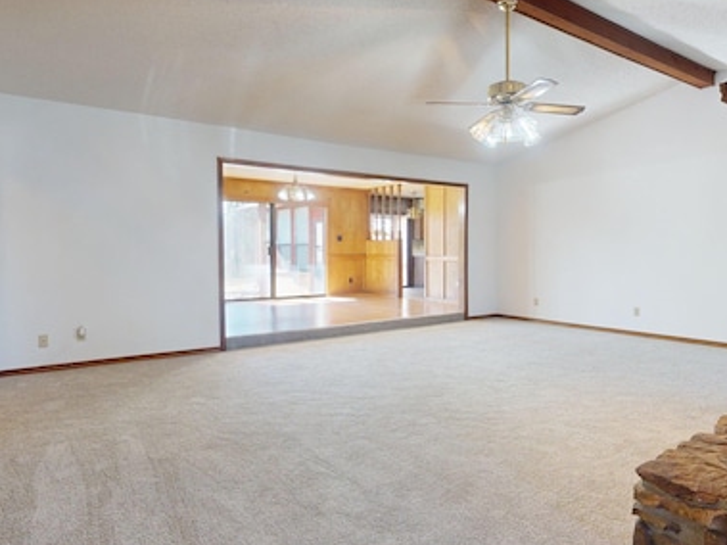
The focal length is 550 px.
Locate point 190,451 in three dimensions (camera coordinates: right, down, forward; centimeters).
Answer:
(-95, 99, 311)

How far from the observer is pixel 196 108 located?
5580 mm

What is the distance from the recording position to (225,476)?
2.78 m

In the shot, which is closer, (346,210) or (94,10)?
(94,10)

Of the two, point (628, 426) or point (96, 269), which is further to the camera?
point (96, 269)

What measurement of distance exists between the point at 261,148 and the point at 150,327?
2274 mm

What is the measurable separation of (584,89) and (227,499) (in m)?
5.64

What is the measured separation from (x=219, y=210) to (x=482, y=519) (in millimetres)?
4610

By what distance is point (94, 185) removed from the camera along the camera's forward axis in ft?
17.7

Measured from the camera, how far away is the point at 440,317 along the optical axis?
7970 mm

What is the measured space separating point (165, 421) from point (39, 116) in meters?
3.23

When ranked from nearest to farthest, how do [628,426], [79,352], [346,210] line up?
[628,426] < [79,352] < [346,210]

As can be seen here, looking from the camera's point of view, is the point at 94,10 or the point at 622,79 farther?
the point at 622,79

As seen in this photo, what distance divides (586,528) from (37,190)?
5157 millimetres

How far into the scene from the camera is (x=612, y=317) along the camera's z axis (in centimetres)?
702

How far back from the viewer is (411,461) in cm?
292

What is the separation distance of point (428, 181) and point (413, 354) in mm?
2979

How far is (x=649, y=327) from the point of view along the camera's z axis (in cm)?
663

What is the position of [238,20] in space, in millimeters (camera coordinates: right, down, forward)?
(-923, -1887, 4144)

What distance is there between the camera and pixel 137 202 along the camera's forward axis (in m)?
5.61

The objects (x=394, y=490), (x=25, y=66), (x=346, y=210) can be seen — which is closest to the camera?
(x=394, y=490)

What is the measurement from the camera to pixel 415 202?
12170mm

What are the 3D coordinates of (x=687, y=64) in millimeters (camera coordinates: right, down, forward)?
(3331, -2136, 5417)
